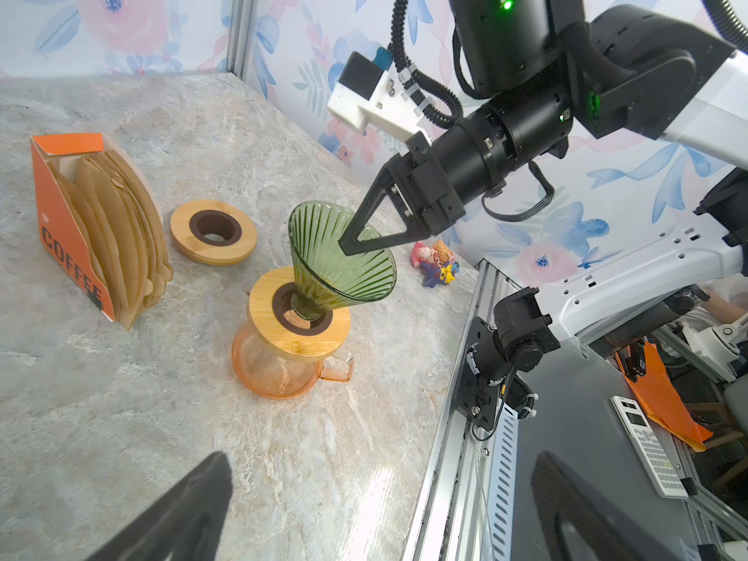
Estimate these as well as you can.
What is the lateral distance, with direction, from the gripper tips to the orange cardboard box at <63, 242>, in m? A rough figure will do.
left by 0.30 m
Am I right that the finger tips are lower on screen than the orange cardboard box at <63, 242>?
yes
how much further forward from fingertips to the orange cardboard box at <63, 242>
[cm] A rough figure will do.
23 cm
